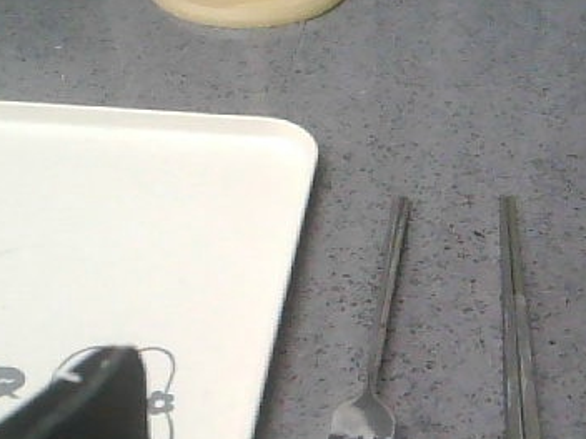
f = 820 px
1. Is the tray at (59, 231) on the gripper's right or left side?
left
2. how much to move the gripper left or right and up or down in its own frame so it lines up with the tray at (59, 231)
left: 16.9 cm / down: 9.4 cm
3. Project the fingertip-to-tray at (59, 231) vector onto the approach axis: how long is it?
approx. 26.3 cm
